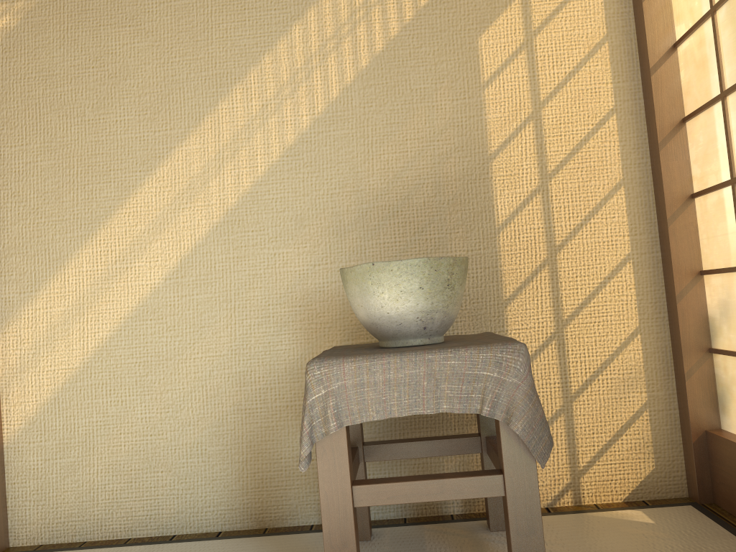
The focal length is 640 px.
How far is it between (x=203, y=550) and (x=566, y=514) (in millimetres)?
1137

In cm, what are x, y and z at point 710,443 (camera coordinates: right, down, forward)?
(108, 53, 200)

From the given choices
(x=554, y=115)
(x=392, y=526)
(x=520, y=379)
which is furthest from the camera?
(x=554, y=115)

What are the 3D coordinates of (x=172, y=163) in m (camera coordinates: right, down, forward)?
(-0.69, -0.40, 2.24)

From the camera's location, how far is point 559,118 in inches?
85.7

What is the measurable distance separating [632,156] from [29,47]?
7.07ft

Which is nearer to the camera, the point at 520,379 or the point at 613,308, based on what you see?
the point at 520,379

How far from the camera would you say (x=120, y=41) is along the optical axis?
2271 mm

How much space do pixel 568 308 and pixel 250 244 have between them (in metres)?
1.11

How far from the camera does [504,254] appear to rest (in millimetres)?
2165

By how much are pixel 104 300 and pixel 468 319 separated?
1268mm

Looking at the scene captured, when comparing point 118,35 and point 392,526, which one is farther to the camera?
point 118,35

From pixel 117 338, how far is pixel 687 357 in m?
1.91

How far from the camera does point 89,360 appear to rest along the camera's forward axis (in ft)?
7.30

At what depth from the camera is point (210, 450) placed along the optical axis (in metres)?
2.19

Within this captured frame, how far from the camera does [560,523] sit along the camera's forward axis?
1.93 meters

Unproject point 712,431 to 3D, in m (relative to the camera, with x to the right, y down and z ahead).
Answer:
(1.08, 0.49, 2.00)

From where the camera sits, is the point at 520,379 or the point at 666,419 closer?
the point at 520,379

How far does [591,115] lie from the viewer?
217 cm

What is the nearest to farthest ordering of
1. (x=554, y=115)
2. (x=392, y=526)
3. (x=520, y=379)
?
(x=520, y=379) → (x=392, y=526) → (x=554, y=115)

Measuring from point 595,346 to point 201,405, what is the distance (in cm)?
135

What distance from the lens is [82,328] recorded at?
2230 mm

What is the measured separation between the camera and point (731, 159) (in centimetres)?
181
